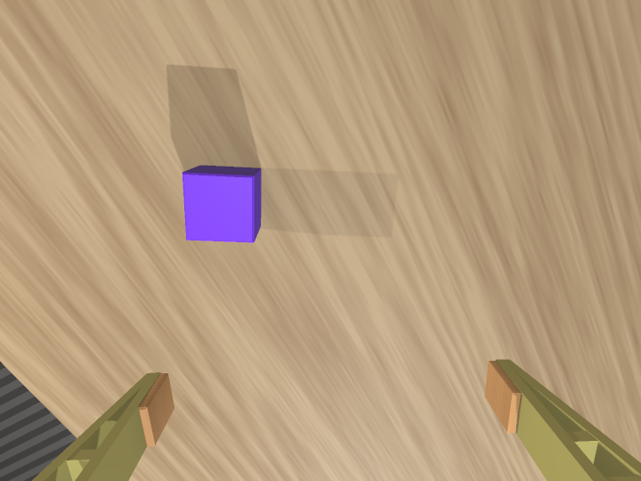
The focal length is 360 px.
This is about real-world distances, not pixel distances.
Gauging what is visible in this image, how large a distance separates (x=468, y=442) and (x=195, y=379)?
0.247 meters

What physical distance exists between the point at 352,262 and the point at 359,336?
0.208ft

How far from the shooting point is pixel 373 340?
11.33 inches

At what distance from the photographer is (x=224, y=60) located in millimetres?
222

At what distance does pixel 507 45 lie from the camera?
227mm

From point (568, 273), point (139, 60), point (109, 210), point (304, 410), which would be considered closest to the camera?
point (139, 60)

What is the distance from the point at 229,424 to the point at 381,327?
155mm

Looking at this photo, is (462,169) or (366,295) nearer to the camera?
(462,169)

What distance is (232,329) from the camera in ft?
0.915

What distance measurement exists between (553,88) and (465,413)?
0.867ft

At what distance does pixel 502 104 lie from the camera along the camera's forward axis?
23.7 centimetres

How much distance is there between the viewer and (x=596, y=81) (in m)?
0.236

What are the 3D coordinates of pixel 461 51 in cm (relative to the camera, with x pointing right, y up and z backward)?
(8.9, 11.9, -22.6)

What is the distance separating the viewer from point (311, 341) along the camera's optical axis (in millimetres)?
285

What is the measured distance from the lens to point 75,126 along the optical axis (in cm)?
22.9

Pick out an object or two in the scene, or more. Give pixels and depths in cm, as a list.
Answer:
- cube (222, 203): 20.8 cm

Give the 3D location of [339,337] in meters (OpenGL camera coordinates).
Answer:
(0.015, -0.077, -0.285)

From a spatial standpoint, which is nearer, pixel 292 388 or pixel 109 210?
pixel 109 210
